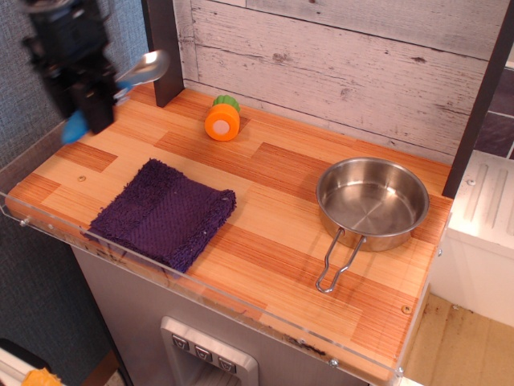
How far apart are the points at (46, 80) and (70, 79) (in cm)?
2.1
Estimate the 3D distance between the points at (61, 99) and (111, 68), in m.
0.076
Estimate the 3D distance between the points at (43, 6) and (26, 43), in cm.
7.1
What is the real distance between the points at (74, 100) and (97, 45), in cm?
6.2
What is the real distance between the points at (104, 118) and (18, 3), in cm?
10.7
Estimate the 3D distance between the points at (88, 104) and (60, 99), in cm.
4.4
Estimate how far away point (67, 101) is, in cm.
42.0
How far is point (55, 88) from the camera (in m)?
0.406
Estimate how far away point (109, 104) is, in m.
0.414
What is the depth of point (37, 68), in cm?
40.0
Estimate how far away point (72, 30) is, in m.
0.364
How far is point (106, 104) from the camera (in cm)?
41.2
